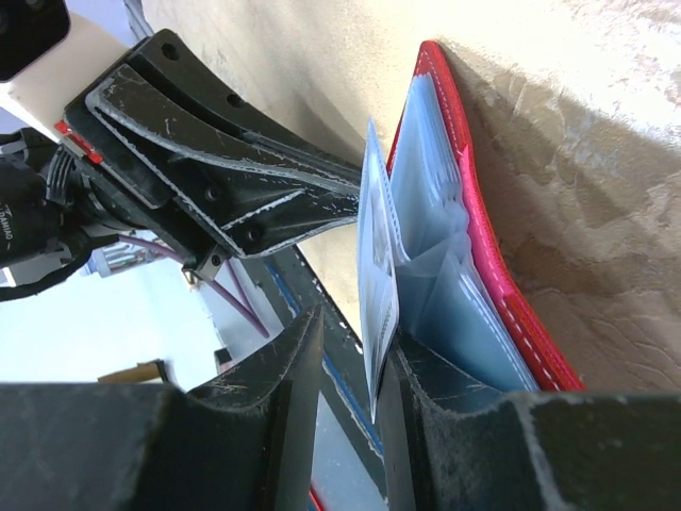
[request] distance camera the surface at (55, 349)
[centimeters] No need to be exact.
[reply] 238 centimeters, roughly.
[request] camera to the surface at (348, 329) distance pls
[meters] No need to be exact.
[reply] It's about 0.29 meters away.
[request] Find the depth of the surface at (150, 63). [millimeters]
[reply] I'd estimate 168 millimeters.
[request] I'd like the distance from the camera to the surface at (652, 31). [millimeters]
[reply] Roughly 90 millimeters.
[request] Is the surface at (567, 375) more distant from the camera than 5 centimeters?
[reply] yes
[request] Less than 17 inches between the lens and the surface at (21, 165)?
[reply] yes
